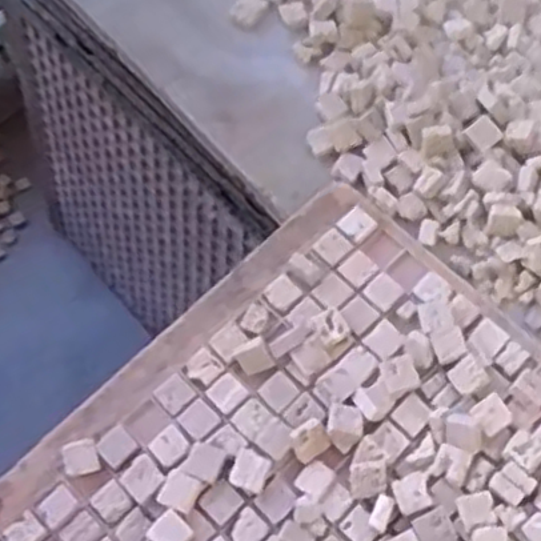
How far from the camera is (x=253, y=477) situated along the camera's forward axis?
0.400 m

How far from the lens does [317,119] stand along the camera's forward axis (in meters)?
0.484

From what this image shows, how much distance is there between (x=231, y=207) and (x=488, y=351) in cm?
29.7

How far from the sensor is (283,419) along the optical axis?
0.415m

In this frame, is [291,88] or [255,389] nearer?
[255,389]

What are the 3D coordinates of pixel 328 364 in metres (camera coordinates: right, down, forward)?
(0.028, 0.044, 0.418)

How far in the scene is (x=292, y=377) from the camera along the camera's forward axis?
1.386 ft

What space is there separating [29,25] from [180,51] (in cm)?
26.4

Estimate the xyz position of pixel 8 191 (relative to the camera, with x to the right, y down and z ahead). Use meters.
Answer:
(-0.291, -0.090, 1.028)

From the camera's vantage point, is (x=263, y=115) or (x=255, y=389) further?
(x=263, y=115)

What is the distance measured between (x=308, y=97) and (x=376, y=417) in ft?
0.609

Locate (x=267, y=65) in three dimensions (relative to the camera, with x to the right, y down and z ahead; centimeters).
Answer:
(-0.1, -11.6, 50.3)

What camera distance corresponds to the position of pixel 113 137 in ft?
2.418

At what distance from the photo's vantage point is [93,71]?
69.8 cm

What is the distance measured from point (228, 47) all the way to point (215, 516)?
0.859ft

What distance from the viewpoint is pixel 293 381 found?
42.2 cm

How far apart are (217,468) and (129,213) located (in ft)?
1.468

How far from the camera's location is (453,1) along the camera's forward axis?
508 mm

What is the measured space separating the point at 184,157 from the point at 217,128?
0.177 metres

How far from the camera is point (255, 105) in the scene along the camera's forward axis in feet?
1.631
